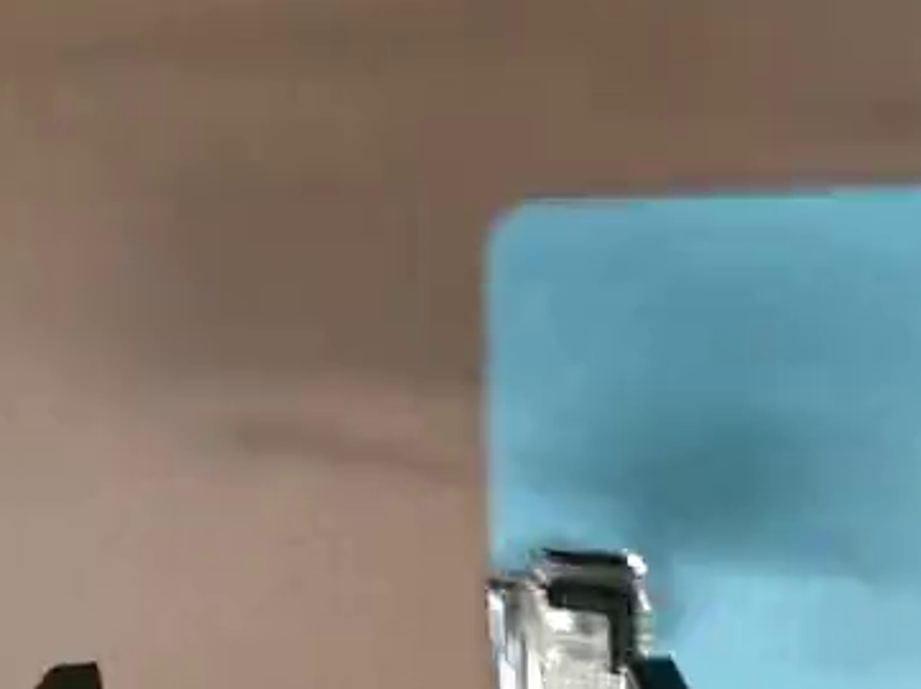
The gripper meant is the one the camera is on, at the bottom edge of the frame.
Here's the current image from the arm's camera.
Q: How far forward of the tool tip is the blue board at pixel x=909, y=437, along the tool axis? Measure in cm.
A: 0.7 cm
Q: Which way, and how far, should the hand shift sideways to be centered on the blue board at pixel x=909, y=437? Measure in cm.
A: right: 8.6 cm
